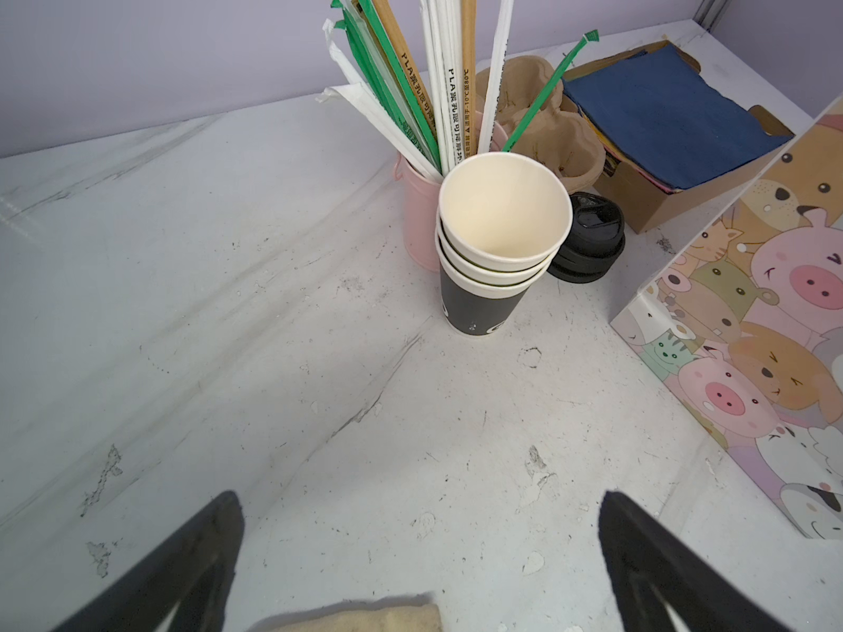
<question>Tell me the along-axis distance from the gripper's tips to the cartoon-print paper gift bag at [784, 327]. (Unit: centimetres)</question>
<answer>13.0 centimeters.</answer>
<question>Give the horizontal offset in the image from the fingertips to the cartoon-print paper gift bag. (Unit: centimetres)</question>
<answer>22.3 centimeters right.</answer>
